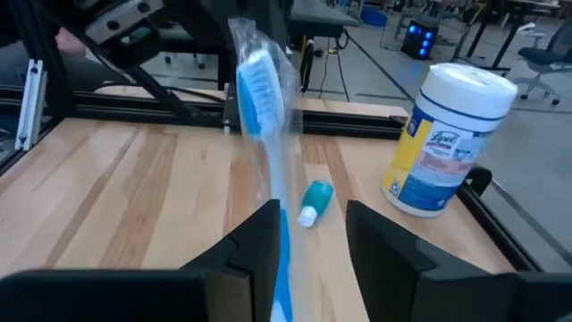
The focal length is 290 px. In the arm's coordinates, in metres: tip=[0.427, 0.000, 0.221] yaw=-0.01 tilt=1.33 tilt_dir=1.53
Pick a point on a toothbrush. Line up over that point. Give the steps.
Toothbrush: at (259, 89)
Where the gripper would land: below the image
Gap right in the image ≈ -0.025 m
Gap up in the image ≈ 0.022 m
Image right, in the arm's axes = (cos(yaw), sin(yaw)) = (cos(-0.01), sin(-0.01)) = (1.000, -0.010)
Image up, in the arm's axes = (-sin(yaw), cos(yaw)) = (0.010, 1.000)
Move = gap right × image right + gap up × image up = -0.025 × (1.000, -0.010) + 0.022 × (0.010, 1.000) = (-0.025, 0.022) m
New position = tip + move = (0.427, 0.000) + (-0.025, 0.022) = (0.402, 0.022) m
Distance to move = √((-0.025)² + 0.022²) = 0.033 m
Already lined up (within 0.02 m)? 0.033 ≥ 0.02, so no
